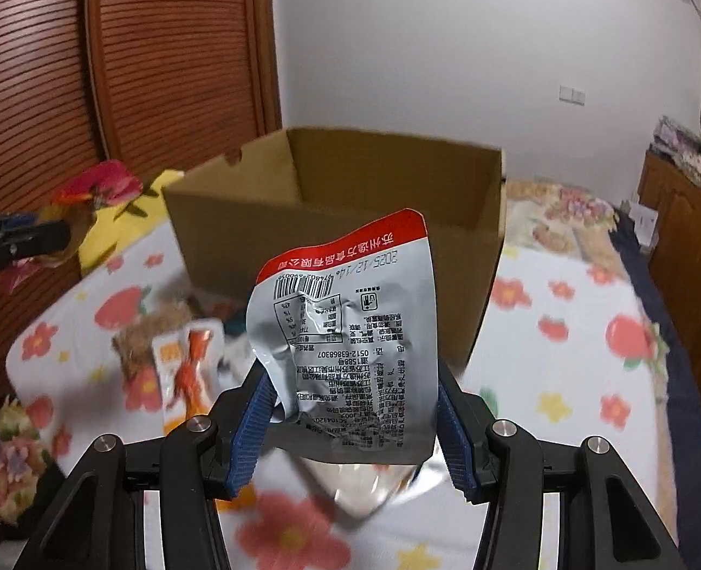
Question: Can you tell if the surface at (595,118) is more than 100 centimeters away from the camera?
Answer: yes

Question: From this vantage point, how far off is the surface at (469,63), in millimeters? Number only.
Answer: 1563

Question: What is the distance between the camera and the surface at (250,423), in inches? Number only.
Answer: 3.2

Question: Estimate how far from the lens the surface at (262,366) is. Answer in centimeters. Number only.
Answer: 10.4

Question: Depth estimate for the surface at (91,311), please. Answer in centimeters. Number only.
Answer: 32.2

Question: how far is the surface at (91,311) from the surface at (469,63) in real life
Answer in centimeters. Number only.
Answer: 209.8

